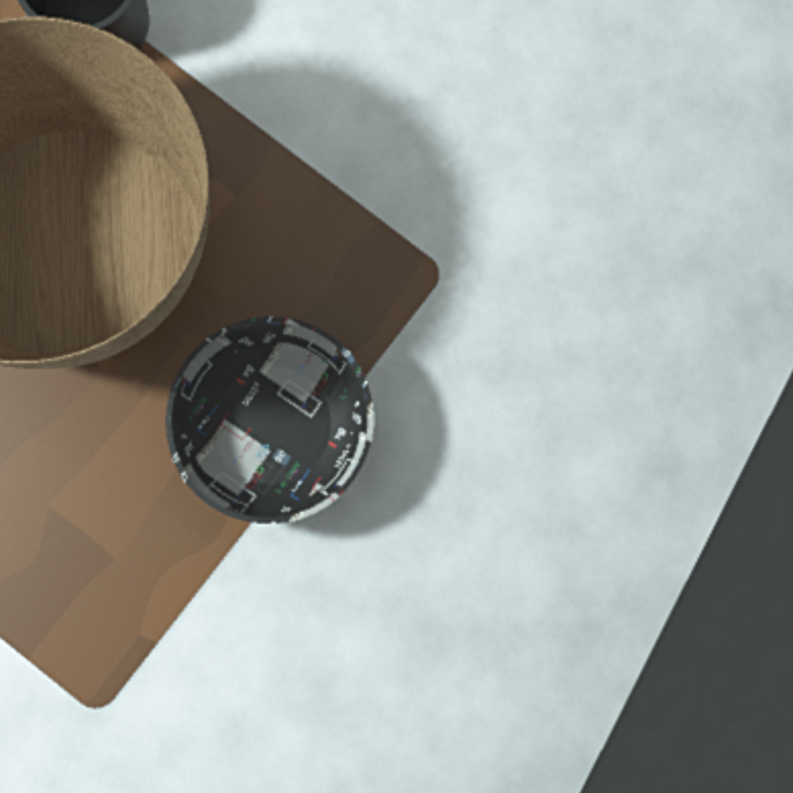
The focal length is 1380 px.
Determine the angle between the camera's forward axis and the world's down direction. around 7°
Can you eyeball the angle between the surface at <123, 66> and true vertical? around 5°
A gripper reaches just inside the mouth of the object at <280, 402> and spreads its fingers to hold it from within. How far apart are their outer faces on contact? around 145 mm
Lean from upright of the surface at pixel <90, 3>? around 90°
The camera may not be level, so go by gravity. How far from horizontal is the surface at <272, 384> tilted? around 0°
